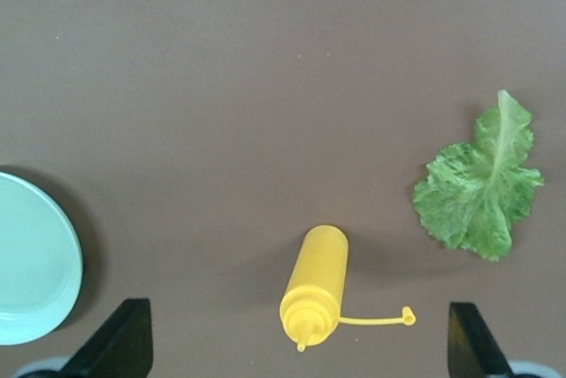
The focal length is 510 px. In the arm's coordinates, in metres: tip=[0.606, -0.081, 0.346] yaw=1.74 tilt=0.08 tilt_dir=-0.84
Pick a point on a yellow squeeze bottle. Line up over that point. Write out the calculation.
Yellow squeeze bottle: at (310, 309)
Spot straight below the gripper: (348, 133)
Error right in the picture ≈ -0.024 m
Error up in the picture ≈ -0.110 m
Picture right, in the arm's axes = (cos(yaw), sin(yaw)) = (cos(1.74), sin(1.74)) = (-0.168, 0.986)
Picture up, in the arm's axes = (-sin(yaw), cos(yaw)) = (-0.986, -0.168)
Move = error right × picture right + error up × picture up = -0.024 × (-0.168, 0.986) + (-0.110) × (-0.986, -0.168) = (0.112, -0.005) m
Target = tip + move = (0.606, -0.081) + (0.112, -0.005) = (0.718, -0.086) m
Distance to move = √(0.112² + (-0.005)²) = 0.112 m
Lined up before moving (within 0.02 m)? 0.112 ≥ 0.02, so no
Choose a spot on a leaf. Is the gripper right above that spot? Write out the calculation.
Leaf: at (475, 192)
Spot straight below the gripper: (348, 133)
Error right in the picture ≈ 0.124 m
Error up in the picture ≈ -0.056 m
Picture right, in the arm's axes = (cos(yaw), sin(yaw)) = (cos(1.74), sin(1.74)) = (-0.168, 0.986)
Picture up, in the arm's axes = (-sin(yaw), cos(yaw)) = (-0.986, -0.168)
Move = error right × picture right + error up × picture up = 0.124 × (-0.168, 0.986) + (-0.056) × (-0.986, -0.168) = (0.034, 0.132) m
Target = tip + move = (0.606, -0.081) + (0.034, 0.132) = (0.640, 0.051) m
Distance to move = √(0.034² + 0.132²) = 0.136 m
Lined up (within 0.02 m)? 0.136 ≥ 0.02, so no
